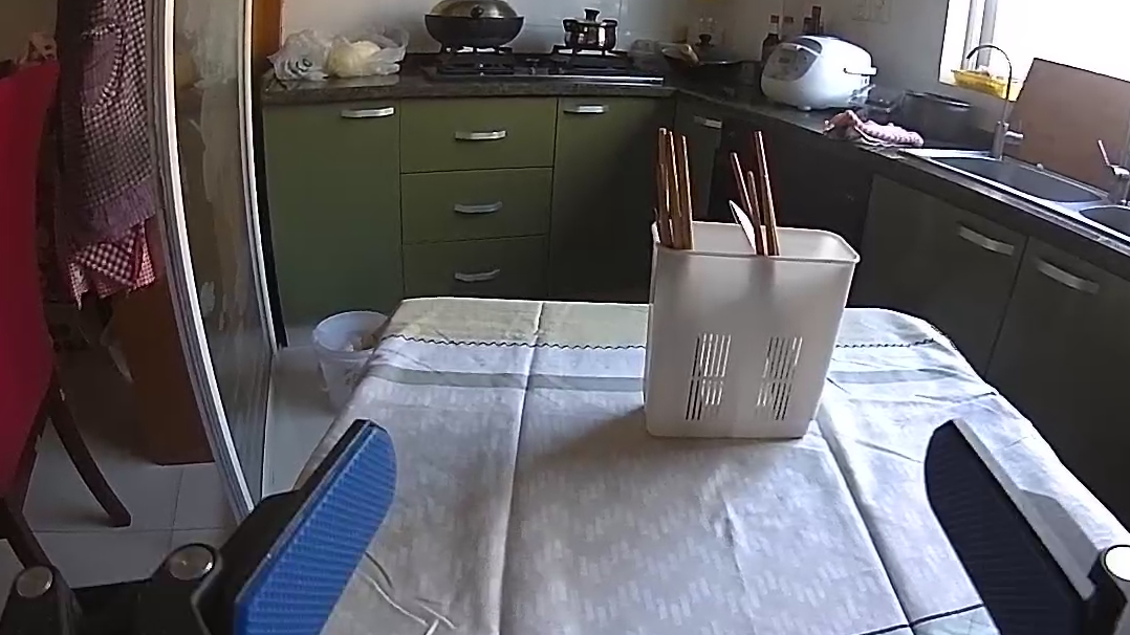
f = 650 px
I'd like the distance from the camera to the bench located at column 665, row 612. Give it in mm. 323 millimeters.
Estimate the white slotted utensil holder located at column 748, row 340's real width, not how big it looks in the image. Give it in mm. 137 millimeters.
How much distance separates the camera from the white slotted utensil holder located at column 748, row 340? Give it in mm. 450 millimeters.
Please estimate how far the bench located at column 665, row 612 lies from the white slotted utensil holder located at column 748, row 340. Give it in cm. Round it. 20 centimeters.
